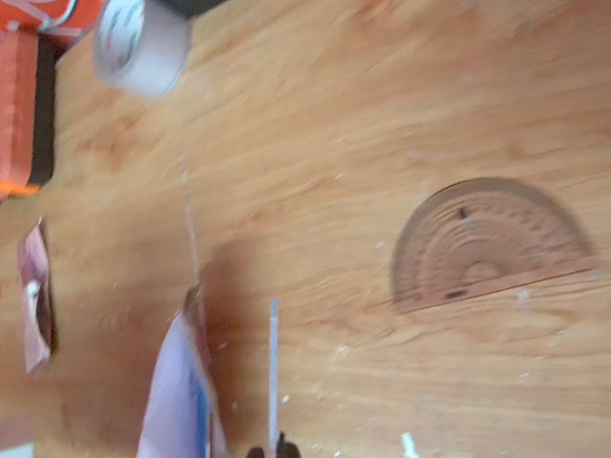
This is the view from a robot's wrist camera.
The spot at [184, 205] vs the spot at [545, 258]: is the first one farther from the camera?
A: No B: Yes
B

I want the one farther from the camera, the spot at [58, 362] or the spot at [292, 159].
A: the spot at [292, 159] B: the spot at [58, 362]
B

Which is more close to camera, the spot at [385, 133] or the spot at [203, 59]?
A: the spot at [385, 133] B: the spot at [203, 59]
A

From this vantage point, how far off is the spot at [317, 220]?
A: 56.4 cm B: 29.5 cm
B

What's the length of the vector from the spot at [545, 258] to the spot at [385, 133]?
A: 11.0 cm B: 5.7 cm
A

